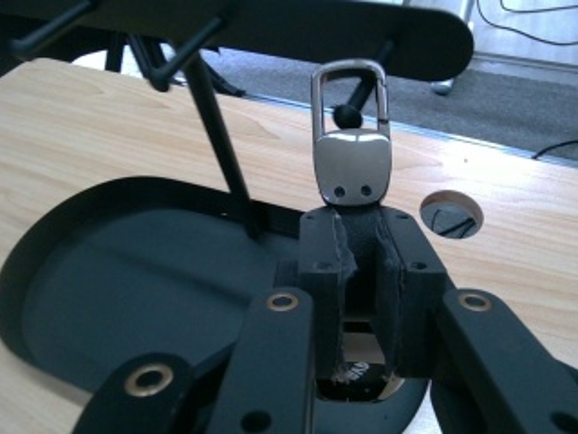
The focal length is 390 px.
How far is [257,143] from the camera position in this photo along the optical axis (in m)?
0.383

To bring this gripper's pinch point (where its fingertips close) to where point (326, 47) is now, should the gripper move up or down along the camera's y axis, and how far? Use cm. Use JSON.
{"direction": "up", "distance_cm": 6.7}

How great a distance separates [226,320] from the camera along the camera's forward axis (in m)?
0.271

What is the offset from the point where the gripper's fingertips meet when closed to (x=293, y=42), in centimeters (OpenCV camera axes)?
(-1.6, -7.0, 3.2)

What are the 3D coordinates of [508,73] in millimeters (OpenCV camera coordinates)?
(842, -552, 1433)

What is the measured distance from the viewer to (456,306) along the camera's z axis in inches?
2.54

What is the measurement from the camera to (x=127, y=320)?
11.05 inches

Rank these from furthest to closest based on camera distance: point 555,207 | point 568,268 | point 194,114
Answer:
point 194,114
point 555,207
point 568,268

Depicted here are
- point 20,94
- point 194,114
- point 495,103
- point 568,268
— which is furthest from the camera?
point 495,103

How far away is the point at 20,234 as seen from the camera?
1.127ft

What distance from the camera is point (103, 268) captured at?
0.309 meters

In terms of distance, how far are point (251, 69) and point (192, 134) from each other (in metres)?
1.305

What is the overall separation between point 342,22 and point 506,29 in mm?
1899

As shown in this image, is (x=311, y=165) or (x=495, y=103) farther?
(x=495, y=103)

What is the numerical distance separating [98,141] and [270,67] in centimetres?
130.4

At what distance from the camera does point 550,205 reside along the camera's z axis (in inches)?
11.80

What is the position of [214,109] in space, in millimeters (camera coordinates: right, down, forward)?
(-39, -56, 209)

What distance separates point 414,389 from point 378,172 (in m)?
0.190

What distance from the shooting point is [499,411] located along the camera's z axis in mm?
47

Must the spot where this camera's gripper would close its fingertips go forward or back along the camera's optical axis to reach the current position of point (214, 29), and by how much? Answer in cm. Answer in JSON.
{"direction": "forward", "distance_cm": 3.5}

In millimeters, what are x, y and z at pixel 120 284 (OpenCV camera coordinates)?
(-124, 50, 300)

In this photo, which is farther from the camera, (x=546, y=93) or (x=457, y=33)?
(x=546, y=93)

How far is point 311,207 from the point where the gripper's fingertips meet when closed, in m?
0.218

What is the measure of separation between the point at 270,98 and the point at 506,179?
1248mm

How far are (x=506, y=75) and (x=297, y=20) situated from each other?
160.9 cm

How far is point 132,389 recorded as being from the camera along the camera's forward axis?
55mm

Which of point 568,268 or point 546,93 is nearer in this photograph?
point 568,268
